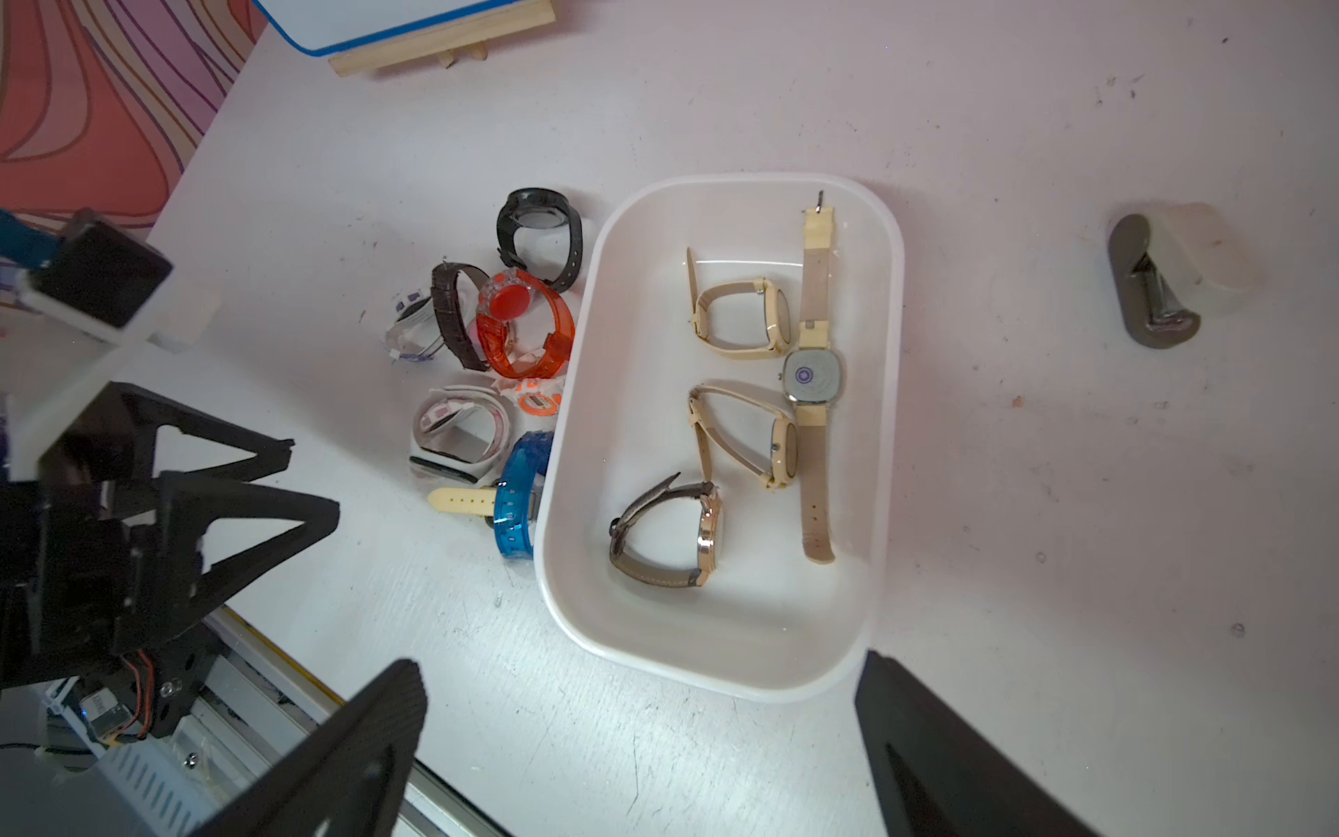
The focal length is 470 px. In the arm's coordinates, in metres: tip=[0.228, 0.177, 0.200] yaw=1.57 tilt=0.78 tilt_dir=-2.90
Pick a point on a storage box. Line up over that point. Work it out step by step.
Storage box: pixel (761, 630)
Spot straight below the gripper: (725, 610)
Error right in the image ≈ 0.020 m
Error up in the image ≈ -0.009 m
Image right, in the arm's axes = (cos(yaw), sin(yaw)) = (cos(1.57), sin(1.57)) = (0.001, 1.000)
Image up, in the arm's axes = (-sin(yaw), cos(yaw)) = (-1.000, 0.001)
Move = error right × image right + error up × image up = 0.020 × (0.001, 1.000) + (-0.009) × (-1.000, 0.001) = (0.009, 0.020) m
New position = tip + move = (0.228, 0.177) + (0.009, 0.020) = (0.237, 0.197) m
Length of the move = √(0.009² + 0.020²) = 0.022 m
Lined up already (within 0.02 m)? 0.022 ≥ 0.02, so no
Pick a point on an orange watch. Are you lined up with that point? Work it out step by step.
Orange watch: pixel (506, 302)
Spot straight below the gripper: (725, 610)
Error right in the image ≈ -0.142 m
Error up in the image ≈ 0.186 m
Image right, in the arm's axes = (cos(yaw), sin(yaw)) = (cos(1.57), sin(1.57)) = (0.001, 1.000)
Image up, in the arm's axes = (-sin(yaw), cos(yaw)) = (-1.000, 0.001)
Move = error right × image right + error up × image up = -0.142 × (0.001, 1.000) + 0.186 × (-1.000, 0.001) = (-0.186, -0.142) m
New position = tip + move = (0.228, 0.177) + (-0.186, -0.142) = (0.042, 0.035) m
Length of the move = √((-0.186)² + (-0.142)²) = 0.234 m
Lined up (within 0.02 m)? 0.234 ≥ 0.02, so no
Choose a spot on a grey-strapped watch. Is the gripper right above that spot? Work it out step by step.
Grey-strapped watch: pixel (708, 528)
Spot straight below the gripper: (725, 610)
Error right in the image ≈ -0.006 m
Error up in the image ≈ 0.042 m
Image right, in the arm's axes = (cos(yaw), sin(yaw)) = (cos(1.57), sin(1.57)) = (0.001, 1.000)
Image up, in the arm's axes = (-sin(yaw), cos(yaw)) = (-1.000, 0.001)
Move = error right × image right + error up × image up = -0.006 × (0.001, 1.000) + 0.042 × (-1.000, 0.001) = (-0.042, -0.006) m
New position = tip + move = (0.228, 0.177) + (-0.042, -0.006) = (0.186, 0.171) m
Length of the move = √((-0.042)² + (-0.006)²) = 0.042 m
Lined up (within 0.02 m)? 0.042 ≥ 0.02, so no
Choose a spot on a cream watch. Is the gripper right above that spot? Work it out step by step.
Cream watch: pixel (773, 317)
Spot straight below the gripper: (725, 610)
Error right in the image ≈ 0.036 m
Error up in the image ≈ 0.152 m
Image right, in the arm's axes = (cos(yaw), sin(yaw)) = (cos(1.57), sin(1.57)) = (0.001, 1.000)
Image up, in the arm's axes = (-sin(yaw), cos(yaw)) = (-1.000, 0.001)
Move = error right × image right + error up × image up = 0.036 × (0.001, 1.000) + 0.152 × (-1.000, 0.001) = (-0.152, 0.036) m
New position = tip + move = (0.228, 0.177) + (-0.152, 0.036) = (0.076, 0.213) m
Length of the move = √((-0.152)² + 0.036²) = 0.156 m
Lined up (within 0.02 m)? 0.156 ≥ 0.02, so no
